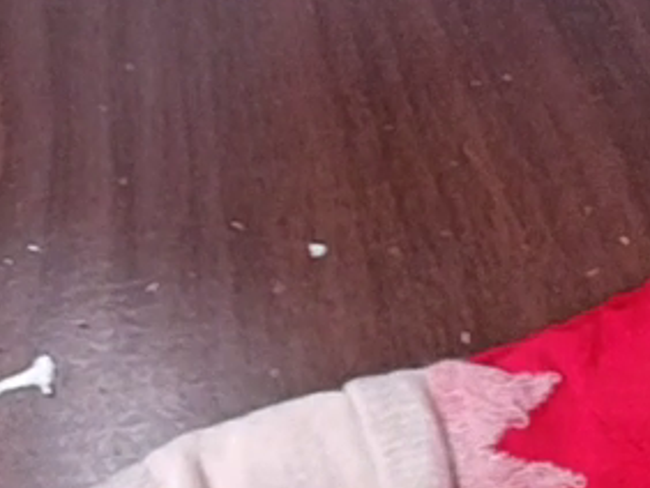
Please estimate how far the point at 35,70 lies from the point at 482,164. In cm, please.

Around 10.8 cm.

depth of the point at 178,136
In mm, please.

162 mm or so.

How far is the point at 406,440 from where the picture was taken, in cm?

The point at 406,440 sits about 11.5 cm away.

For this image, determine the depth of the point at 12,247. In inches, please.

I'd estimate 6.3 in.

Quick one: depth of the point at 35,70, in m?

I'd estimate 0.177 m.

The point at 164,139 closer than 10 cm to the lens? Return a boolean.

false

